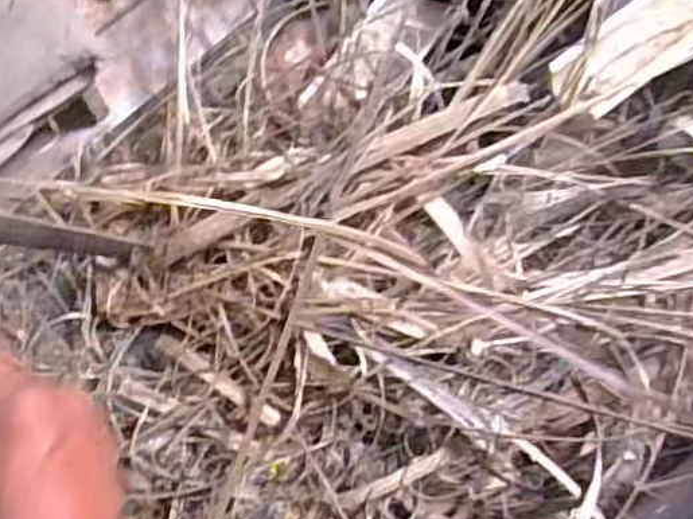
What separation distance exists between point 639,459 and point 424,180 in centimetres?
33.7

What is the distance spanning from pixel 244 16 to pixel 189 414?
1.383ft

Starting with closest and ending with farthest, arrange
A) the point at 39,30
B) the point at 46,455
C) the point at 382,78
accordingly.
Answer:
the point at 46,455
the point at 39,30
the point at 382,78

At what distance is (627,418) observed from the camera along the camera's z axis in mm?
792

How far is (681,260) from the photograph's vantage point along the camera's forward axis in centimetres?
82.9

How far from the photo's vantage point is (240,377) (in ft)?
2.642

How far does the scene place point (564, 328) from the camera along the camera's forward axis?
32.28 inches

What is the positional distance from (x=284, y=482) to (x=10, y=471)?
529 mm

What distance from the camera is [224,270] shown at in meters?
0.785

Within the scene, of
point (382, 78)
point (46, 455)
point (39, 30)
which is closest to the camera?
point (46, 455)

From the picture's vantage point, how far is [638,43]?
0.791 meters

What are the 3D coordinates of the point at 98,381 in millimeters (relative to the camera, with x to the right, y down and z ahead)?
(-258, 127, 806)

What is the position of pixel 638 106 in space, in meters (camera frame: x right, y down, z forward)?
(0.298, -0.155, 0.864)

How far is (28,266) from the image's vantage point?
847 millimetres

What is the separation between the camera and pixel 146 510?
81.4cm

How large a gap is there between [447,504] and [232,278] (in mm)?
317

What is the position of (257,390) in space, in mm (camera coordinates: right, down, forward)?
(-91, 133, 792)

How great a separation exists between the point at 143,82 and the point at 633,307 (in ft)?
1.841

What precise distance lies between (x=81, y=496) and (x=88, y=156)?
1.817 ft

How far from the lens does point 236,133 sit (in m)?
0.840

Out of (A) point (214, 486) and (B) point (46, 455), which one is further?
(A) point (214, 486)

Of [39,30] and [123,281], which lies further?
[123,281]
